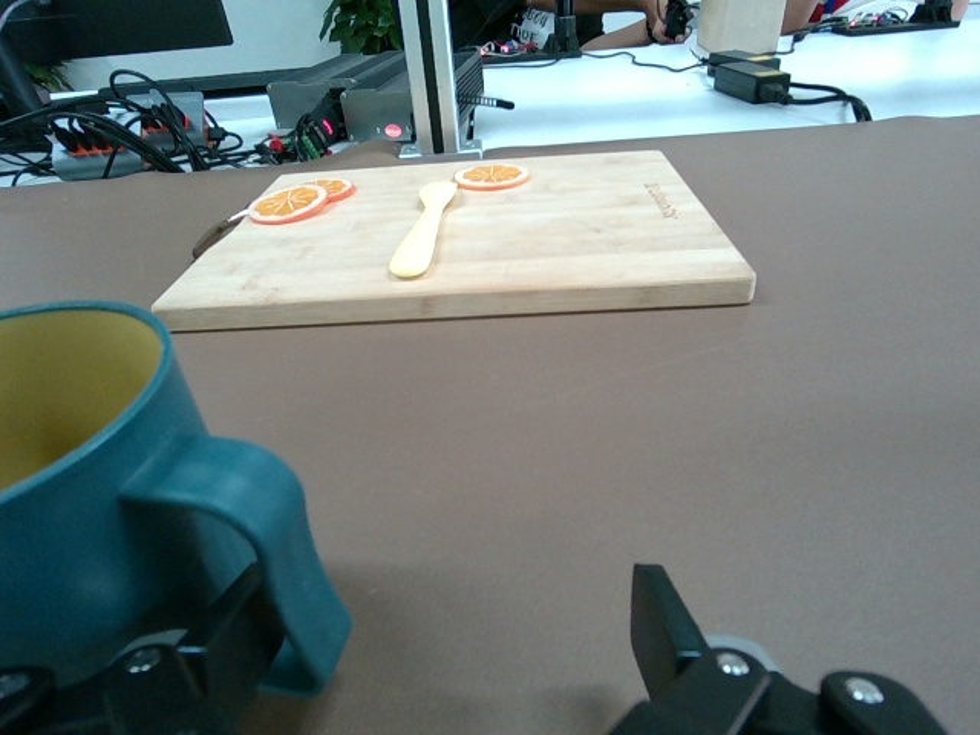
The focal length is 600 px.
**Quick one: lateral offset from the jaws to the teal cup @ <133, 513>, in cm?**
6.0 centimeters to the left

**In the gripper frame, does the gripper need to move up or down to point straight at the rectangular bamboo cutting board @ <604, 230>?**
up

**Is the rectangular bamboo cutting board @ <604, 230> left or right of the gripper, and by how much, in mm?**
78 millimeters to the right

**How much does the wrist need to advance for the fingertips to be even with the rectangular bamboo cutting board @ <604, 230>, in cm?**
~21.7 centimeters

